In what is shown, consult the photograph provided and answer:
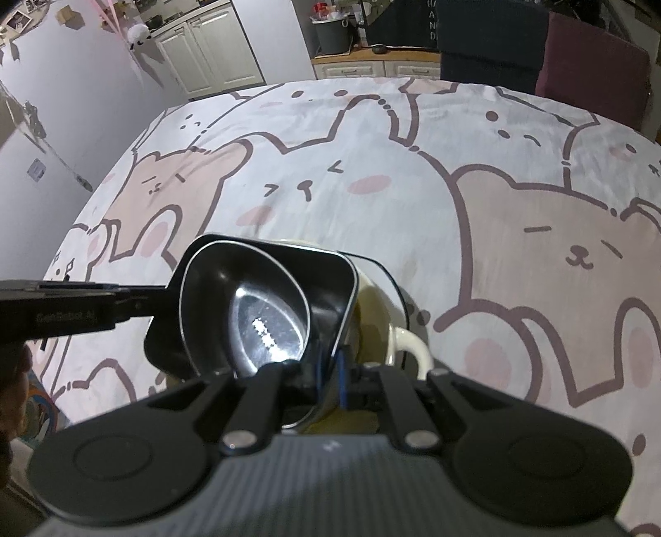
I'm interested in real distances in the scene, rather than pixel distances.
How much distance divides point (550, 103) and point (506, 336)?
1.422ft

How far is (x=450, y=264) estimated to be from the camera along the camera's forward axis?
0.890 feet

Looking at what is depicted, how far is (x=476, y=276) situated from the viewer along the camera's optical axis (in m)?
0.260

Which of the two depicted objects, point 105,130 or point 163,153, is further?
point 105,130

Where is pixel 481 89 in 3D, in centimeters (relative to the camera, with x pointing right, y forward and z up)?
(25.5, 39.8, 32.2)

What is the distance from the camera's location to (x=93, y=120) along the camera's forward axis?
2.217 ft

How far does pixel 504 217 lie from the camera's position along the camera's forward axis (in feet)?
0.923

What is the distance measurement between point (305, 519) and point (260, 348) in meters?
0.149

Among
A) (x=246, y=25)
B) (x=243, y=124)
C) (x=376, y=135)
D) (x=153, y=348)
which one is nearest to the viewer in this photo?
(x=153, y=348)

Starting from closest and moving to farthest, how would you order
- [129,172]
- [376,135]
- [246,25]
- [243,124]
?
[376,135] < [243,124] < [129,172] < [246,25]

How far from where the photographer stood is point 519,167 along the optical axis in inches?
12.09

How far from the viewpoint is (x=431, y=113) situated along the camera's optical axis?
0.385 metres

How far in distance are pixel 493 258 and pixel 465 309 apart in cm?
6.2

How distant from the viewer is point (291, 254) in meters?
0.178

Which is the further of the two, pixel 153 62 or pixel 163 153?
pixel 153 62

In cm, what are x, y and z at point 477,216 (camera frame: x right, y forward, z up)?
(15.2, 29.0, 6.7)

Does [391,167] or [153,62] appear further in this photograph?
[153,62]

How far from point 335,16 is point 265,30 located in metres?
0.490

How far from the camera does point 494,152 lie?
0.326 meters

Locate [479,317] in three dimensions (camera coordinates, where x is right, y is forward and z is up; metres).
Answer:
(0.127, 0.241, -0.032)

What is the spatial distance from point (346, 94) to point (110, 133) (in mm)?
859

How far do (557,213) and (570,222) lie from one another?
0.019 metres

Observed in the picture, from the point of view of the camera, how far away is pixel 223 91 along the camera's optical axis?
7.166ft
